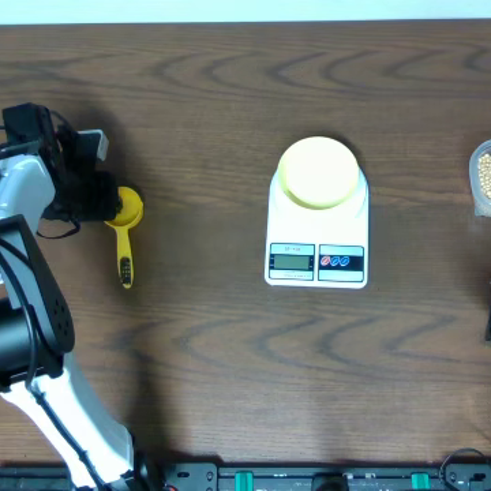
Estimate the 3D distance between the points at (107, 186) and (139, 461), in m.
0.374
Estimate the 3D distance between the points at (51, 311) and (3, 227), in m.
0.081
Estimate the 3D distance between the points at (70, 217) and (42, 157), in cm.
19.3
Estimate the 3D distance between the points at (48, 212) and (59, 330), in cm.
39.9
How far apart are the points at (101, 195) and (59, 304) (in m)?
0.345
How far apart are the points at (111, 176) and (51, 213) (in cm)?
10.3
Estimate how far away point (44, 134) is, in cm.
78.8
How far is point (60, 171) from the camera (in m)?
0.735
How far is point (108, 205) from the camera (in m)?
0.867
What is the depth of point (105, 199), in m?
0.869
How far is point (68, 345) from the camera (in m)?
0.545
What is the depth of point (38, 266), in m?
0.525
